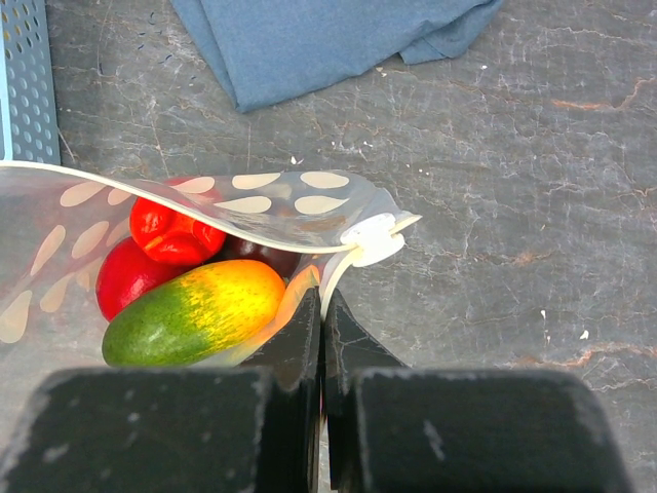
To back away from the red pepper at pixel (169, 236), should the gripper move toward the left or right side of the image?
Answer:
Right.
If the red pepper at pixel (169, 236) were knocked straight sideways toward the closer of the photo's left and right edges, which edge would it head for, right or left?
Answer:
Left.
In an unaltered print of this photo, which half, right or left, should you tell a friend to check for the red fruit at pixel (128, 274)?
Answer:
Left.
